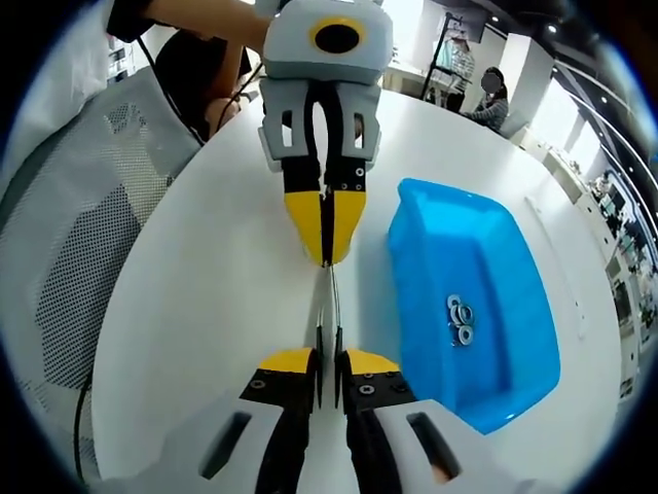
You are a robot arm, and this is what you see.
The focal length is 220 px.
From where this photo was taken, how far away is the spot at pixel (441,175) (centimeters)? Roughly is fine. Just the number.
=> 26
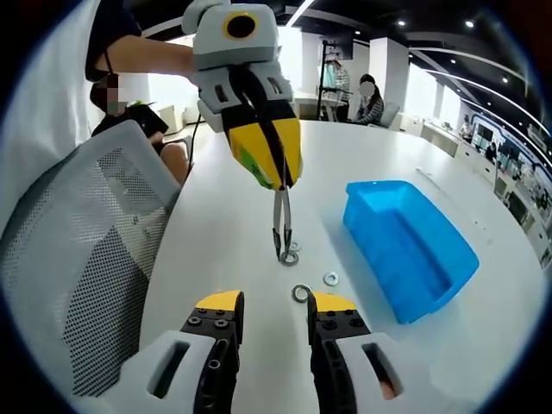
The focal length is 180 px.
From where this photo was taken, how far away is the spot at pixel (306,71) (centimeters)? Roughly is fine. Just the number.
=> 300
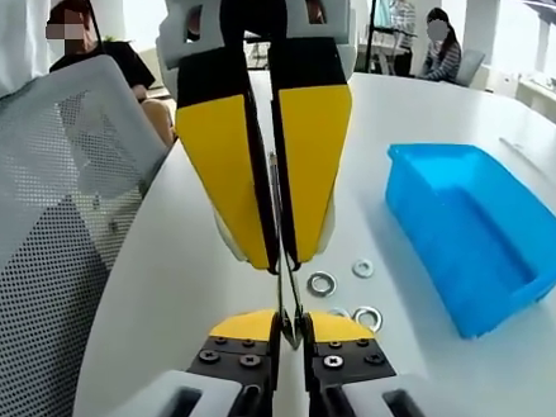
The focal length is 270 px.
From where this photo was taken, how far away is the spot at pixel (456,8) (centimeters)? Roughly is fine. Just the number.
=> 237
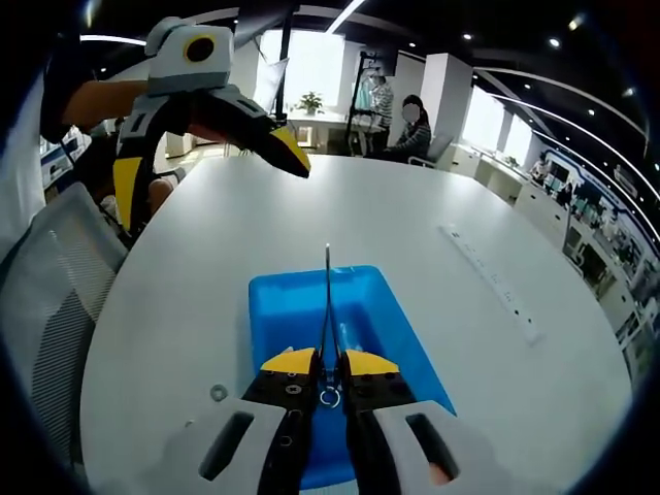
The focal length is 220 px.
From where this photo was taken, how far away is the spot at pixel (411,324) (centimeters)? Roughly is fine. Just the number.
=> 22
